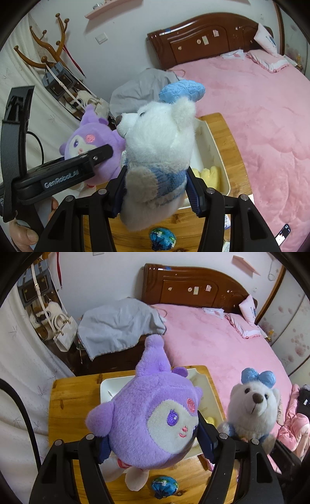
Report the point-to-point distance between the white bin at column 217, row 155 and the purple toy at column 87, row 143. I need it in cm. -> 27.2 centimetres.
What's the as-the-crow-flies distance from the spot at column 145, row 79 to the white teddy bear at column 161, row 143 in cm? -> 81.7 centimetres.
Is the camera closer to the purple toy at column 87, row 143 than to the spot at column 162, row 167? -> No.
